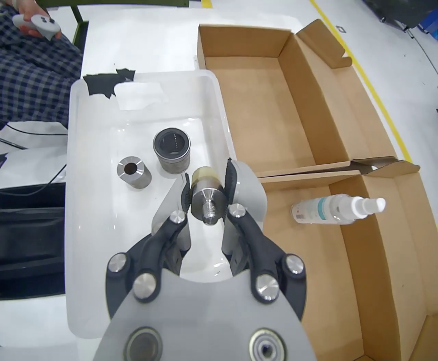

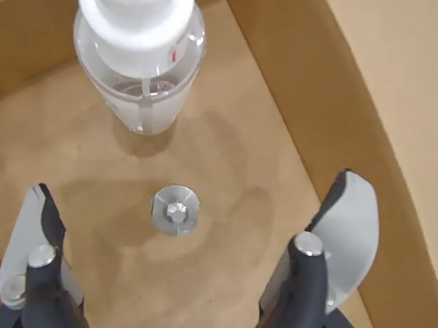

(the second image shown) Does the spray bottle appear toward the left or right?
left
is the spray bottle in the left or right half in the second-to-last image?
right
